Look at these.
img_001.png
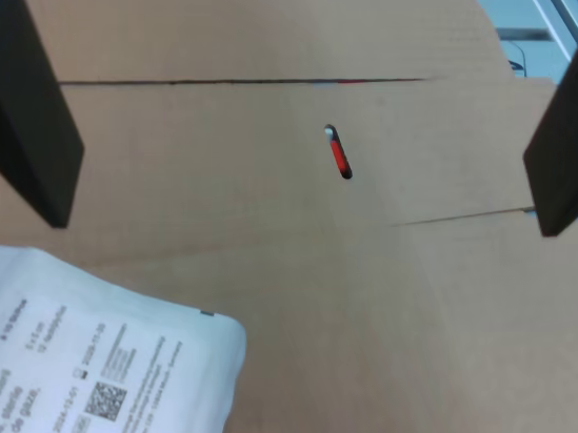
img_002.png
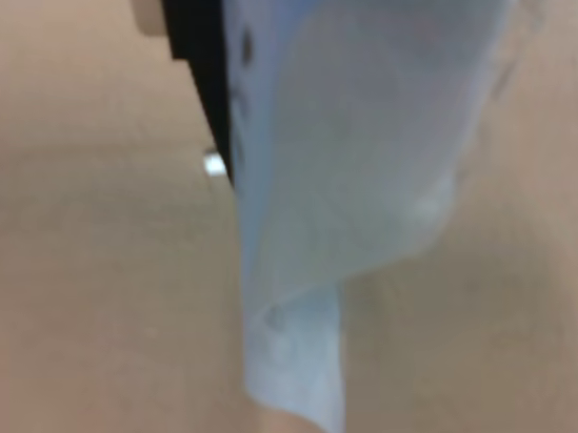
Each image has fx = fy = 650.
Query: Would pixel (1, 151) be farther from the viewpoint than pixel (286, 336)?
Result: yes
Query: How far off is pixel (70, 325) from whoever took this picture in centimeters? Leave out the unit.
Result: 13.7
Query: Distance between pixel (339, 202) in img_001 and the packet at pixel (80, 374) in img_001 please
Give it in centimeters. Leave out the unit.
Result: 12.6
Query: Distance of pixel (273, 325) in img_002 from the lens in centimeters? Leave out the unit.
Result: 10.8
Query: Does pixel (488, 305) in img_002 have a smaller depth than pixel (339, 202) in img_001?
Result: yes
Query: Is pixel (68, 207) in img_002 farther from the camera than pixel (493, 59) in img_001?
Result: no
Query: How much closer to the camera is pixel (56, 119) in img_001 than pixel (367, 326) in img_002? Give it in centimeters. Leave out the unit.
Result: 3.6
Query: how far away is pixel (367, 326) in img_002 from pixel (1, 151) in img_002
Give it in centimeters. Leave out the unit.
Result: 9.6
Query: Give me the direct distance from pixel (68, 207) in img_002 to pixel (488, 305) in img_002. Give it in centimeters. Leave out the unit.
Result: 10.0
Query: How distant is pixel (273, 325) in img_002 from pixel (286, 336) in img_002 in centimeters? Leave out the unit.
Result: 0.3
